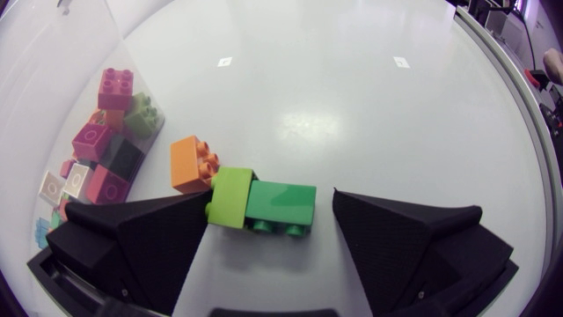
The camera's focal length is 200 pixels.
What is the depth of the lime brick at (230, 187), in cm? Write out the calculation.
Real size: about 2.8 cm
Edges: (223, 225), (234, 167)
Apparent size = sqrt((234 - 223)^2 + (225 - 167)^2) = 59 px
Depth = focal length * real size / apparent size = 200 * 2.8 / 59 = 9.5 cm
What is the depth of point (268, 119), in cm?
15.5
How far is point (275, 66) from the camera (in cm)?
18.8
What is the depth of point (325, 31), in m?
0.214
